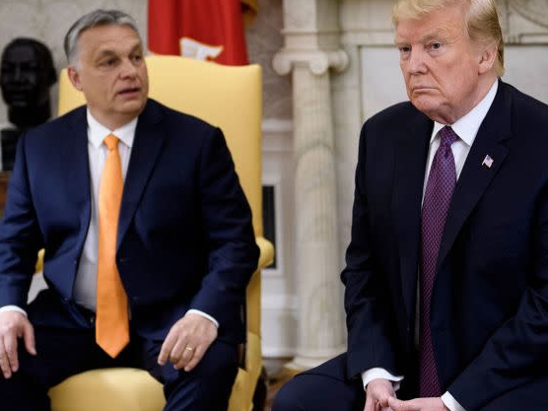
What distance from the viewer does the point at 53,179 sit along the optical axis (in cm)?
289

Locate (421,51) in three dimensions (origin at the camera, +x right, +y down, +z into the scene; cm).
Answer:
(29, -31, 223)

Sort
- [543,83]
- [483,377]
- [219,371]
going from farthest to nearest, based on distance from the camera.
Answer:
[543,83] → [219,371] → [483,377]

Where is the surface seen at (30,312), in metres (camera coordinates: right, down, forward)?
(-0.62, 0.27, 2.85)

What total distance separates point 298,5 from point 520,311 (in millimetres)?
2393

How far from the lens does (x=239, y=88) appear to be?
3.24 m

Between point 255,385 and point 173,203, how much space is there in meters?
0.57

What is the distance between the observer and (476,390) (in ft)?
6.97

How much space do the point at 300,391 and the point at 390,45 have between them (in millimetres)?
2347

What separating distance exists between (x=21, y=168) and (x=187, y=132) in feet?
1.48

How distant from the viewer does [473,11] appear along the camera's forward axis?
221 centimetres

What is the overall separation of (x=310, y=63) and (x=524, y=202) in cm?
223

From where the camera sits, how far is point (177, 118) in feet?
9.63

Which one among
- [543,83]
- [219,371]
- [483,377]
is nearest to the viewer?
[483,377]

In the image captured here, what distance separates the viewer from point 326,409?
2.28 metres

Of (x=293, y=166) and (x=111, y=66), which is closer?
(x=111, y=66)

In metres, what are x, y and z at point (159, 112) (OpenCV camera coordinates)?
(-0.30, -0.24, 2.95)

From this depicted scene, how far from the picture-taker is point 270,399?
162 inches

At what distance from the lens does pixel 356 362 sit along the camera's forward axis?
7.56ft

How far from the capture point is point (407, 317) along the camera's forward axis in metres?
2.31

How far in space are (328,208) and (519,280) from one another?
223 centimetres

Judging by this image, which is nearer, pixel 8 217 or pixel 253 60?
pixel 8 217

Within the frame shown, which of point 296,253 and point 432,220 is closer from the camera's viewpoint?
point 432,220
